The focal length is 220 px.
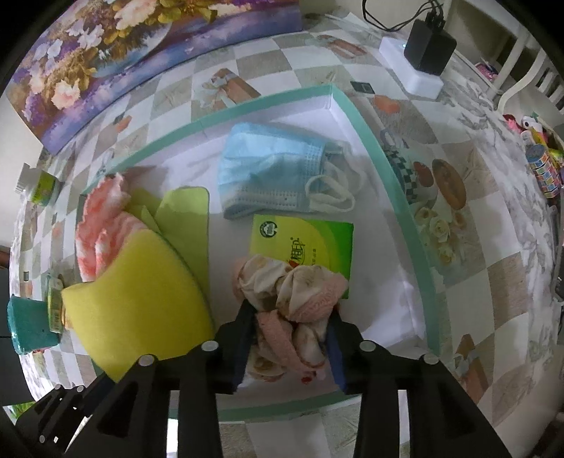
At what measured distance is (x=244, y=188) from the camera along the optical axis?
0.475 ft

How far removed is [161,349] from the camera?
0.307 feet

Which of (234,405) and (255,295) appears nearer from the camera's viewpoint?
(255,295)

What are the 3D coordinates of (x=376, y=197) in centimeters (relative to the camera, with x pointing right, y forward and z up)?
(7.1, 15.5, 3.9)

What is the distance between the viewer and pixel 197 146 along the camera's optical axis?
0.586 ft

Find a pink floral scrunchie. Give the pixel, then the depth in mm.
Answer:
(293, 296), 98 mm

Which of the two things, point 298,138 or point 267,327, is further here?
point 298,138

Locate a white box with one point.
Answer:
(424, 84)

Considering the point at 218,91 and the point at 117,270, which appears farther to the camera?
the point at 218,91

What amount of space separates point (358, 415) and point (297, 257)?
14.1 centimetres

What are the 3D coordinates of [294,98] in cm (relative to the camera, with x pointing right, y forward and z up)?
(0.7, 15.7, 13.2)

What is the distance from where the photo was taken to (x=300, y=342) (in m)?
0.10

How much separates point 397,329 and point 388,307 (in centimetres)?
1.9

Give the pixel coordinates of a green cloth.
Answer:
(183, 215)

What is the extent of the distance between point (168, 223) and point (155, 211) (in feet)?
0.07

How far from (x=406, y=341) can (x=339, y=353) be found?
9.7 centimetres

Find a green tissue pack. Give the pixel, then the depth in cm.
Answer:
(307, 243), 13.0 cm

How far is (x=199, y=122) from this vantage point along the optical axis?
156 mm

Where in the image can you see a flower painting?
[123, 53]

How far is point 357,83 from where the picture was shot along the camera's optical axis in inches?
7.16

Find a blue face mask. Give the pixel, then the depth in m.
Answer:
(268, 173), 0.146 m

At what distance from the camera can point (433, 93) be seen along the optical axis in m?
0.17

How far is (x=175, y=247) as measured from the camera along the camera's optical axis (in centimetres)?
16.1
